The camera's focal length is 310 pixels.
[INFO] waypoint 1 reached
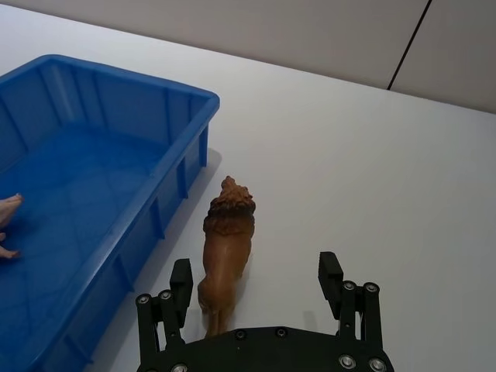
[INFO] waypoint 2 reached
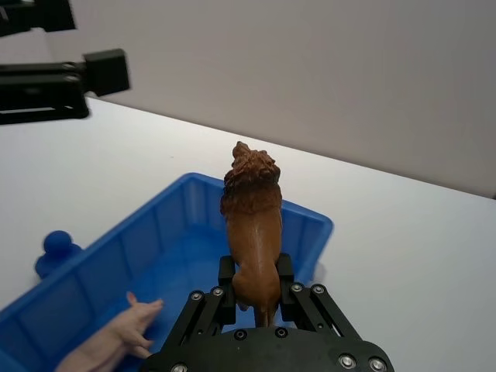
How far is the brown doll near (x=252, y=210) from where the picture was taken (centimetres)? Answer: 16.2
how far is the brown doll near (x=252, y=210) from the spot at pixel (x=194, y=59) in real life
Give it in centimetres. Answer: 50.2
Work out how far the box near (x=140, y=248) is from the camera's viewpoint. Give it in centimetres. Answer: 30.6
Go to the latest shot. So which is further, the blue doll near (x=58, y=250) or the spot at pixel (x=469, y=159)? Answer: spot at pixel (x=469, y=159)
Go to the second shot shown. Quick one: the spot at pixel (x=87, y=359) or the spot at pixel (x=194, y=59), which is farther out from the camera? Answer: spot at pixel (x=194, y=59)
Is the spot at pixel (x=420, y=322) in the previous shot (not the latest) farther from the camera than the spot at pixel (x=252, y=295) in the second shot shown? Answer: yes
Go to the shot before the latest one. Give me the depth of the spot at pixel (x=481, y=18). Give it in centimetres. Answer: 40.1
